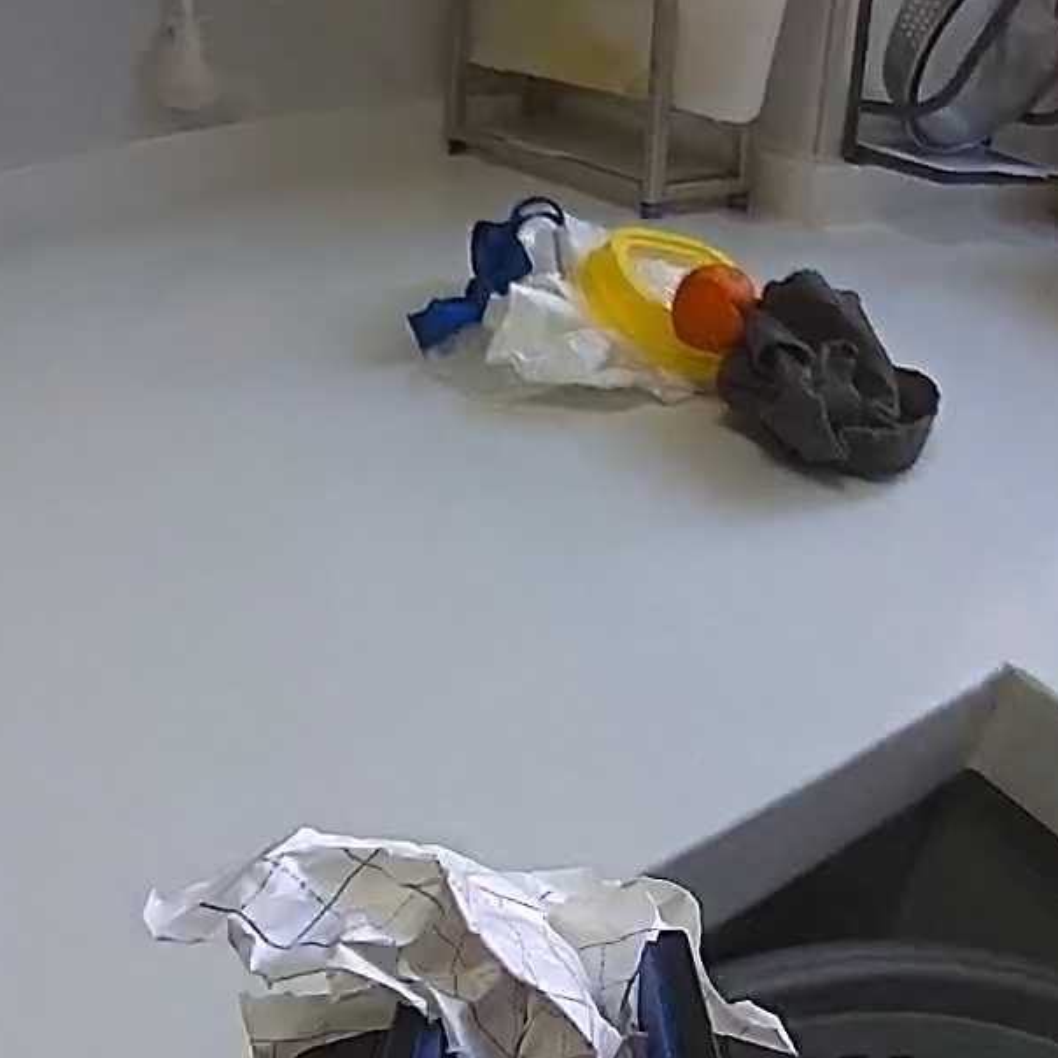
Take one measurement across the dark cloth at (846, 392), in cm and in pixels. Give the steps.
Real span: about 6.8 cm
Edges: (741, 333), (929, 439)
Apparent span = sqrt((929 - 741)^2 + (439 - 333)^2) = 216 px
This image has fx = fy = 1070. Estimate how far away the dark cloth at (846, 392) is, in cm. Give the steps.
Distance = focal length * real span / apparent span = 1070 * 6.8 / 216 = 33.7 cm
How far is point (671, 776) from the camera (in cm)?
22.3
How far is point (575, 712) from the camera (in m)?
0.24
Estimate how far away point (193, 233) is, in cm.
52.4
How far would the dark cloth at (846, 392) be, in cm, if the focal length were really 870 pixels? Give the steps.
Distance = focal length * real span / apparent span = 870 * 6.8 / 216 = 27.4 cm
